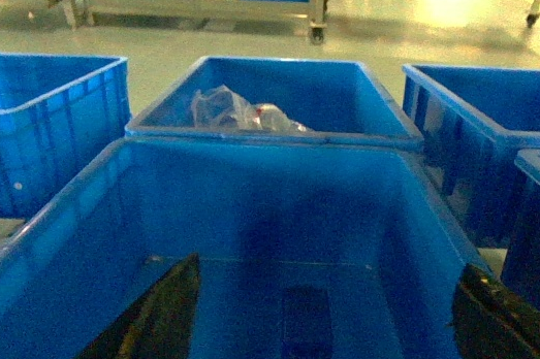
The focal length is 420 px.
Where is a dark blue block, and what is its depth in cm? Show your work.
Position in the image: (308, 332)
Endpoints: (283, 331), (331, 330)
Span in pixels = √((331 - 283)² + (331 - 330)²) = 48 px
Physical span ≈ 4.2 cm
Depth = focal length × physical span / span in pixels = 420 × 4.2 / 48 = 36.8 cm
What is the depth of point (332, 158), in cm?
46.5
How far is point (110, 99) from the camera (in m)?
0.832
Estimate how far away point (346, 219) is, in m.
0.494
